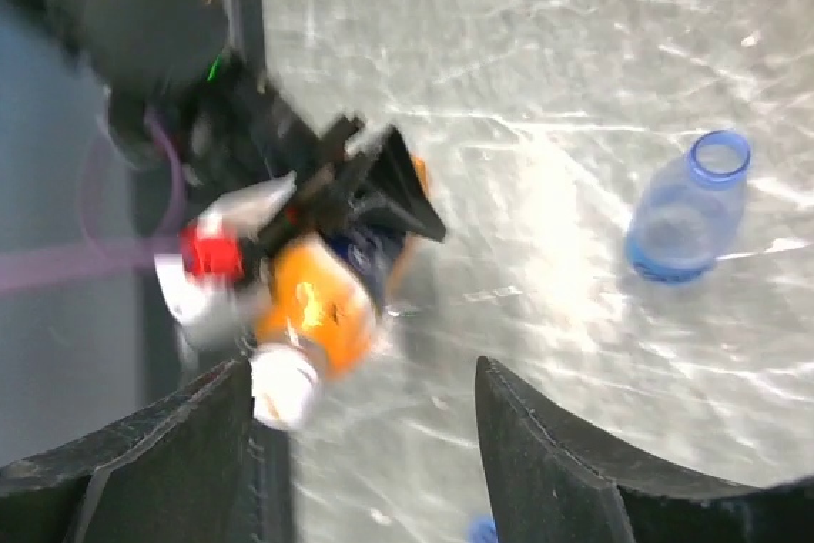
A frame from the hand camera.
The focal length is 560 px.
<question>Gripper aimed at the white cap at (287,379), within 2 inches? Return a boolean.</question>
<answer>false</answer>
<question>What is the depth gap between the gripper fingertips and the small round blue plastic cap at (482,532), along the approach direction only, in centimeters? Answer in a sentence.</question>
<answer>Ignoring sideways offset, the small round blue plastic cap at (482,532) is ahead of the fingertips along the tool axis by 6.2 centimeters.</answer>
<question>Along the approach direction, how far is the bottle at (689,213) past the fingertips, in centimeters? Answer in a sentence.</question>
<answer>To be level with the bottle at (689,213), the gripper must still advance 17.6 centimeters.</answer>
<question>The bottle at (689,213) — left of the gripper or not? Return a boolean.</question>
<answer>false</answer>
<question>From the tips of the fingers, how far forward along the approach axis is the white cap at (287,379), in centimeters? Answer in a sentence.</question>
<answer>To be level with the white cap at (287,379), the gripper must still advance 4.5 centimeters.</answer>
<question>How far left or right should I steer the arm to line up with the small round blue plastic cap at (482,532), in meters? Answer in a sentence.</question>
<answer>The horizontal offset in the image from the tool tip to the small round blue plastic cap at (482,532) is 0.085 meters to the right.</answer>
